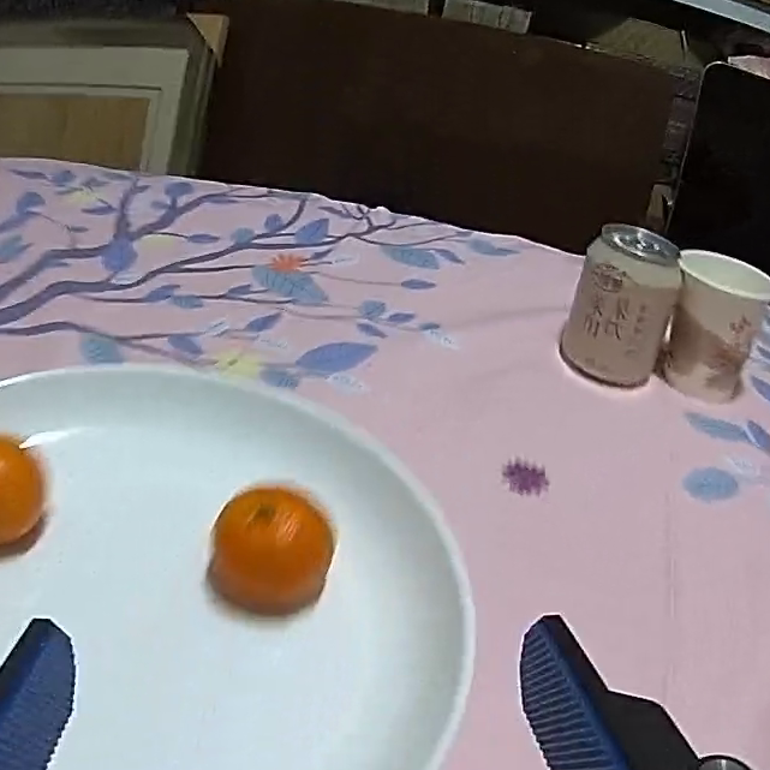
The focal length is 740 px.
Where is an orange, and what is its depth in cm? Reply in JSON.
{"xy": [272, 542], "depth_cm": 25.7}
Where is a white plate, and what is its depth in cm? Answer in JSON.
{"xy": [238, 759], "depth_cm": 22.3}
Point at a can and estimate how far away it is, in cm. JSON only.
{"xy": [626, 292], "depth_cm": 41.3}
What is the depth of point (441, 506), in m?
0.343
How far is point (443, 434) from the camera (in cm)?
38.9
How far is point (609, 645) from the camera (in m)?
0.279
